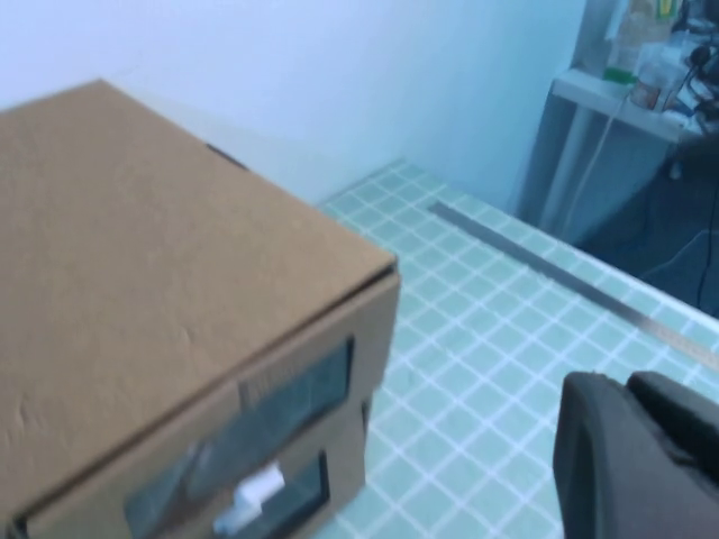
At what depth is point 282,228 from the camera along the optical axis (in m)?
0.450

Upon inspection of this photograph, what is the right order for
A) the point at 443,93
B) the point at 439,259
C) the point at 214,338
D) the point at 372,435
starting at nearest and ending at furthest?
the point at 214,338
the point at 372,435
the point at 439,259
the point at 443,93

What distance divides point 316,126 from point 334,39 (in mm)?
110

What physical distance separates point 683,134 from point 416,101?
494 millimetres

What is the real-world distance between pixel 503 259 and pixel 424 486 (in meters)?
0.354

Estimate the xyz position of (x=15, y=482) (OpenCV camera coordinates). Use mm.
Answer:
(-153, 91, 304)

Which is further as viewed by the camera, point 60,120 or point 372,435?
point 372,435

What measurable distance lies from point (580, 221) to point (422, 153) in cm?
65.6

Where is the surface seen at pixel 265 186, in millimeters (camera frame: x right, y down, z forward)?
(-68, -63, 483)

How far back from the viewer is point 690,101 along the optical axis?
45.61 inches

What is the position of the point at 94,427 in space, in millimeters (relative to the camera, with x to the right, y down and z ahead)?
(-127, 72, 328)

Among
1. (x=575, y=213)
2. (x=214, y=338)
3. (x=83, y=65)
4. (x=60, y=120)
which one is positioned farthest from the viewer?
(x=575, y=213)

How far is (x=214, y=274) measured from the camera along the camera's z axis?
413 mm

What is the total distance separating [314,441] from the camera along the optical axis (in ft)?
1.583

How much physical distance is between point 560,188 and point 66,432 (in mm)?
1294

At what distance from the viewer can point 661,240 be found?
1.967m

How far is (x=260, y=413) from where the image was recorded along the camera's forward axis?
1.324 ft

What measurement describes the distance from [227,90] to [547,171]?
0.902 metres

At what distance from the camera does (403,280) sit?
85.1 cm

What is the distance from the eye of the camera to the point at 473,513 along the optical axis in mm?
618

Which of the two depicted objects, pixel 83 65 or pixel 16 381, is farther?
pixel 83 65

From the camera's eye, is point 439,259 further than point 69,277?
Yes

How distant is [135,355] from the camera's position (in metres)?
0.362
